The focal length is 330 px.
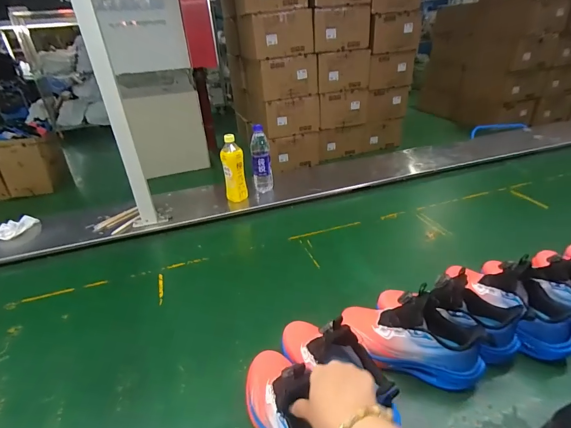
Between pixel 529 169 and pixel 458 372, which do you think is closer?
pixel 458 372

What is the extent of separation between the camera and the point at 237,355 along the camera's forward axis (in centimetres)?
61.1

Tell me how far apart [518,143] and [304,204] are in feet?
4.351

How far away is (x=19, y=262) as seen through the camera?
0.867 meters

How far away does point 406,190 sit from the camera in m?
1.230

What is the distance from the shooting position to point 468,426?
19.10 inches

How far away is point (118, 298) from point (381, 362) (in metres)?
0.593

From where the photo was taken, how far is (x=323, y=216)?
1.109 metres

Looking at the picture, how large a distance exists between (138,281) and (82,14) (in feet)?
2.133

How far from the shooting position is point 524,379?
556 millimetres

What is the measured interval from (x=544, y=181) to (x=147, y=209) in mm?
1382

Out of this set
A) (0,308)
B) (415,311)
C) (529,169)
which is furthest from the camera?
(529,169)

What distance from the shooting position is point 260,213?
1.100m

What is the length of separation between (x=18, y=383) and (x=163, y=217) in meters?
0.542

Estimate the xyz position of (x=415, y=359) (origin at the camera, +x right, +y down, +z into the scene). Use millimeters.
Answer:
(209, 233, 530)

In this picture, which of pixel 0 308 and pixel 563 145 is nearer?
pixel 0 308

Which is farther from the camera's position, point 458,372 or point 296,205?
point 296,205

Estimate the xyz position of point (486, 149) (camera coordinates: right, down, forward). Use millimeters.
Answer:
(1097, -352, 1800)

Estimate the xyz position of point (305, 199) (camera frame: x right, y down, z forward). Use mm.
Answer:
(69, -51, 1153)

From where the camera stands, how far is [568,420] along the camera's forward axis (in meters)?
0.321

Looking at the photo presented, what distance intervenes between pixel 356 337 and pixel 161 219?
74.3cm

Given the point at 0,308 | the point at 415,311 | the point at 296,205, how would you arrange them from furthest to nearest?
the point at 296,205 > the point at 0,308 > the point at 415,311

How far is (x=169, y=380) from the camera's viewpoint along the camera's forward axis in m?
0.568
